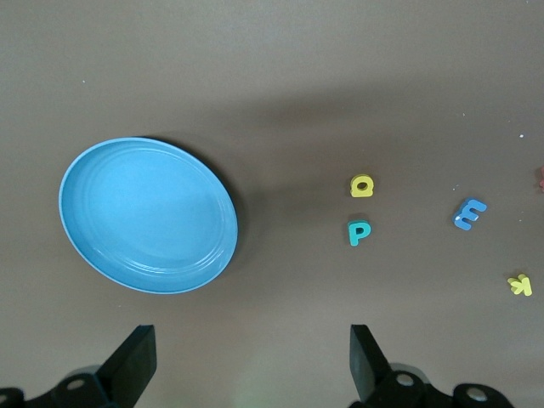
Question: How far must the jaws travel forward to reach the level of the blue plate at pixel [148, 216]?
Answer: 22.3cm

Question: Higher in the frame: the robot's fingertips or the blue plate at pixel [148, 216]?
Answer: the blue plate at pixel [148, 216]

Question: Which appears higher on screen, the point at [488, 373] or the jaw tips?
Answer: the jaw tips

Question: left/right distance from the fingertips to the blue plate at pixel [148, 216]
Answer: 13.7cm to the left

